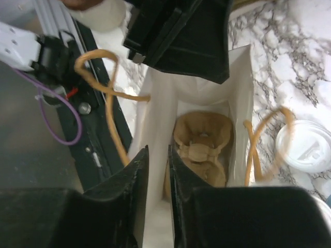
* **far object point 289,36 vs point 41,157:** Point 41,157.
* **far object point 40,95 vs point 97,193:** Point 40,95.
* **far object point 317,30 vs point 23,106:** Point 23,106.
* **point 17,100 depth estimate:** 21.5 inches.
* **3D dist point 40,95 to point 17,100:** 3.0 inches.
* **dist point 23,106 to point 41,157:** 5.9 inches.
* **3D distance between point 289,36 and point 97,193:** 19.7 inches.
